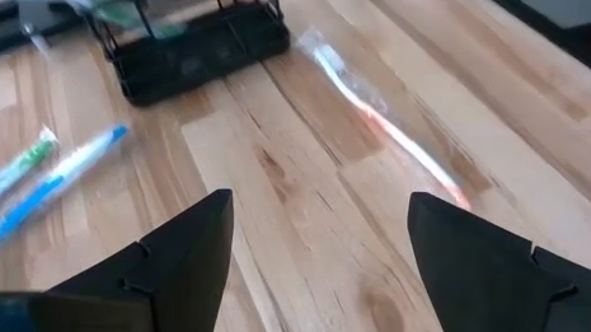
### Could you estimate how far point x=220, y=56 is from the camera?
Somewhere near 0.368 metres.

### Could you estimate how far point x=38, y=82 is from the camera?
Somewhere near 0.394 metres.

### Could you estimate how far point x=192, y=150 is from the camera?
Somewhere near 0.327 metres.

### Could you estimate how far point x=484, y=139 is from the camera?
Somewhere near 0.305 metres.

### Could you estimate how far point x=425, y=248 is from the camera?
Somewhere near 0.096 metres.

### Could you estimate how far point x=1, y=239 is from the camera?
Somewhere near 0.295 metres.

